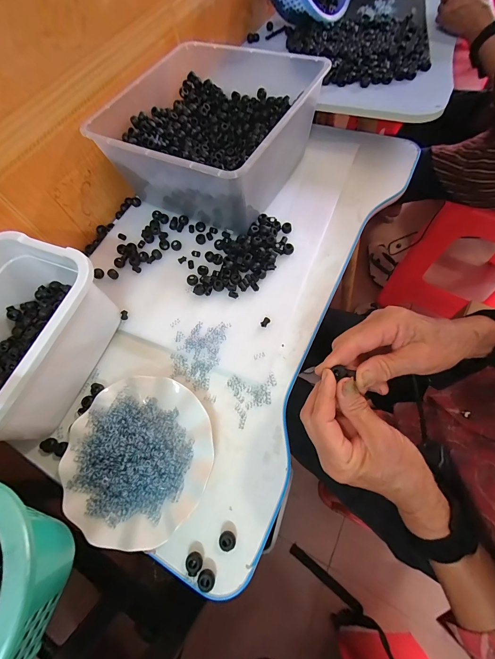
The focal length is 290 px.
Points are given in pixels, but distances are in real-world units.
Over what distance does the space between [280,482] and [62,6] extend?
671 millimetres

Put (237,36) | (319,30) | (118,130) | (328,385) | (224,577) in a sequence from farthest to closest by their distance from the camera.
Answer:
1. (237,36)
2. (319,30)
3. (118,130)
4. (224,577)
5. (328,385)

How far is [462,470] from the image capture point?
0.301 m

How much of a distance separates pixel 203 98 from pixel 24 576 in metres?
0.718

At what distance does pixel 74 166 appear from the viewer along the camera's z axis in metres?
0.458

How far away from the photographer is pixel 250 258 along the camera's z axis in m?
0.436

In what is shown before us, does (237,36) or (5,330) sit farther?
(237,36)

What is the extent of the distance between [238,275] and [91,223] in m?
0.304

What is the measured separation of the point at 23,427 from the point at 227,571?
0.288 m

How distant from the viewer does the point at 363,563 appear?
821mm

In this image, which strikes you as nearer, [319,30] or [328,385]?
[328,385]

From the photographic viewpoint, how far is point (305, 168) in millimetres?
549

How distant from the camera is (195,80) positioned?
0.561 metres

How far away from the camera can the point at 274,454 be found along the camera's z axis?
1.156 ft

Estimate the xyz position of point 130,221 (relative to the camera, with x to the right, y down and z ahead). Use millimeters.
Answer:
(-222, -204, 535)

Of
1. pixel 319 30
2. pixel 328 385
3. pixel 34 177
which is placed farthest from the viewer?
pixel 319 30

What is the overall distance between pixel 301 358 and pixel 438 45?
74.9cm

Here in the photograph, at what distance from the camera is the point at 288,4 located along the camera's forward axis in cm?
65.4

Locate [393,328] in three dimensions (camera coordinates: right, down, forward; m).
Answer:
(0.133, -0.001, 0.261)

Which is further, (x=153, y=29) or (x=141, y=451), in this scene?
(x=153, y=29)

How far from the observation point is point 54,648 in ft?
1.073

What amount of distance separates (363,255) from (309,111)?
0.760m

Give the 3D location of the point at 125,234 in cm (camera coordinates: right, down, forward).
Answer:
(-22.2, -17.2, 51.6)
